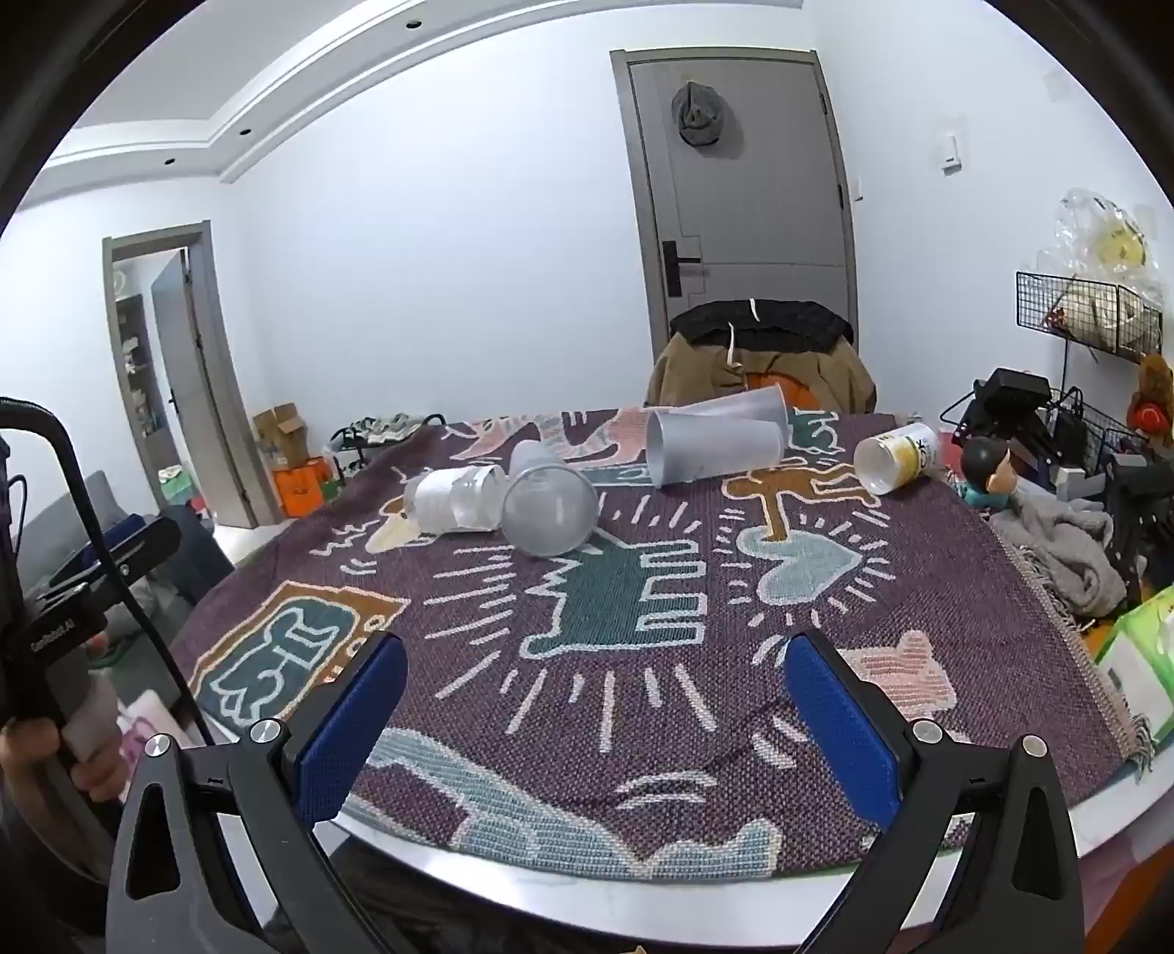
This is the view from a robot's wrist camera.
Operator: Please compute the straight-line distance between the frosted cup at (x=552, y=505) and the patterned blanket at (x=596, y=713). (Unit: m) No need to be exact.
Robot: About 0.19 m apart.
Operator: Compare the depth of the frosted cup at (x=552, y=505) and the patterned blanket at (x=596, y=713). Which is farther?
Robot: The frosted cup is further.
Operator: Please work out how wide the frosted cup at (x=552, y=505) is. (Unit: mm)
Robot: Just about 82 mm.
